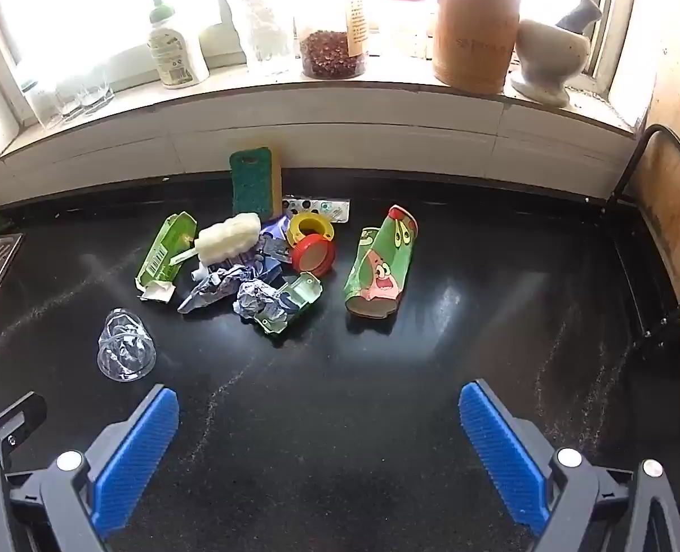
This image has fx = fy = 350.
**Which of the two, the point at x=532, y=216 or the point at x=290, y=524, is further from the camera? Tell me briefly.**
Looks like the point at x=532, y=216.

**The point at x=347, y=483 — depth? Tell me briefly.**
Approximately 28.1 centimeters.

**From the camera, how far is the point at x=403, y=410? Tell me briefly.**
32.0 centimeters or so.

